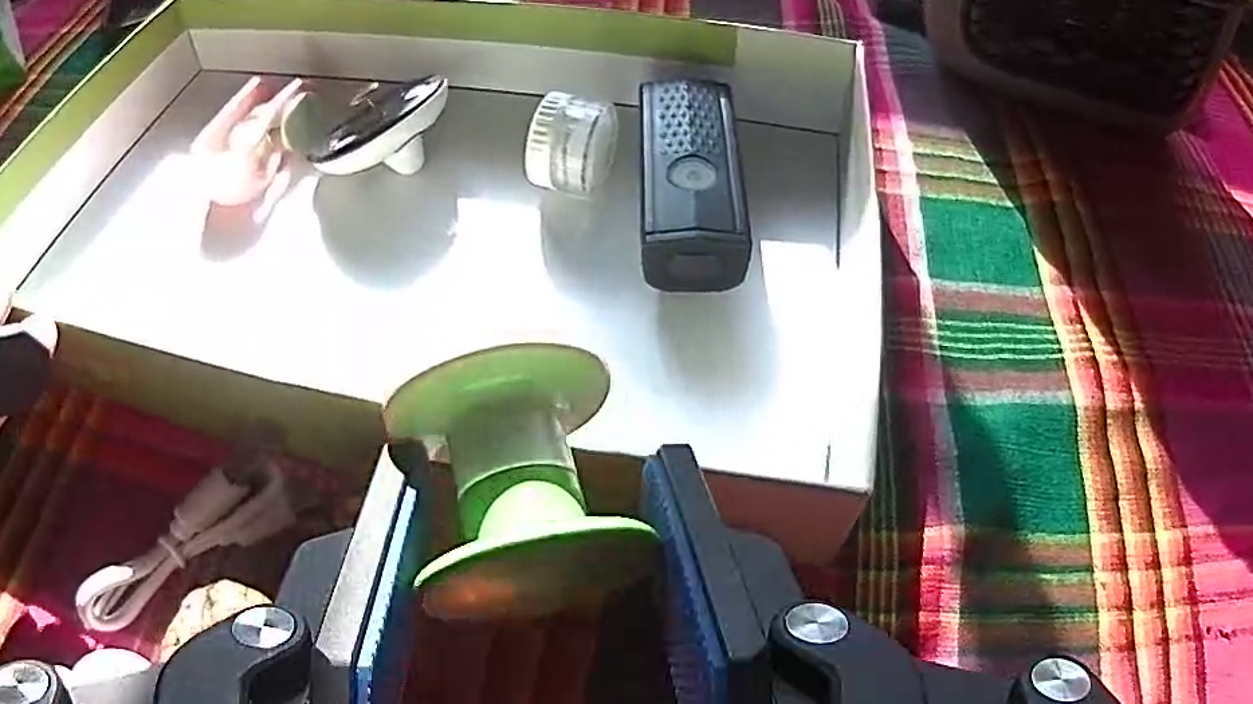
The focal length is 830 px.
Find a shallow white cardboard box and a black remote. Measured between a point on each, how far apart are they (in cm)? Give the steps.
Shallow white cardboard box: at (201, 314), depth ≈ 21.6 cm
Black remote: at (694, 212), depth ≈ 19.7 cm
Gap in the image plane ≈ 13.3 cm
Depth gap = 21.6 − 19.7 = 1.9 cm
Total distance = √(gap in the image plane² + depth gap²) = √(13.3² + 1.9²) = 13.4 cm
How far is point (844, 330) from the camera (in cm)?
19.1
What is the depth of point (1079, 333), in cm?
18.8
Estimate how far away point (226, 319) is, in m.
0.213
